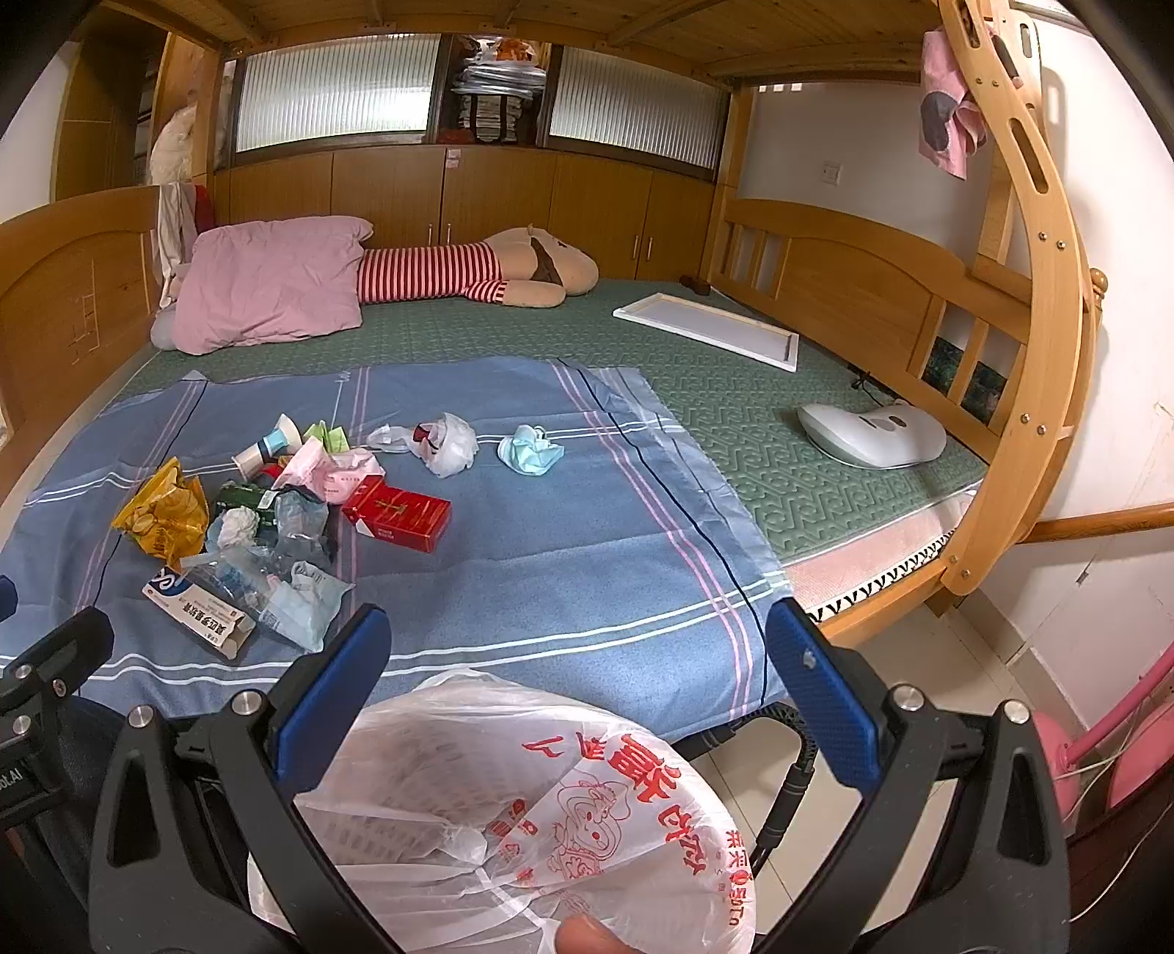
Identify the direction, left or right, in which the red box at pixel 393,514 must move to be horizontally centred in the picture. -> right
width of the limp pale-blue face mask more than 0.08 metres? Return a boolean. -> False
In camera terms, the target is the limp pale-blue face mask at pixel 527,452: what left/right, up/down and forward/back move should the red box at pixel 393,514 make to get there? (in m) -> right: 0.124; up: 0.064; forward: 0.080
